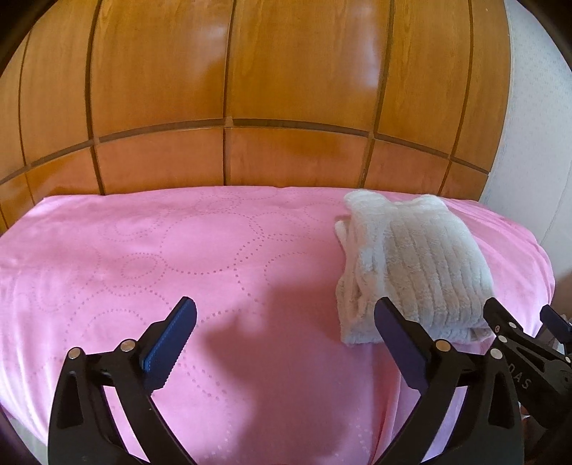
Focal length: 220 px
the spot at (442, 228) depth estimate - 9.4 in
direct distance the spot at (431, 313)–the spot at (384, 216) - 5.4 in
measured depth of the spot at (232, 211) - 15.9 in
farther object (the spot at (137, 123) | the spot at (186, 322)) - the spot at (137, 123)
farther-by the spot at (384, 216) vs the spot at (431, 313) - 3.6 in
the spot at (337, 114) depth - 18.9 in
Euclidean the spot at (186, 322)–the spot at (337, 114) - 21.8 in
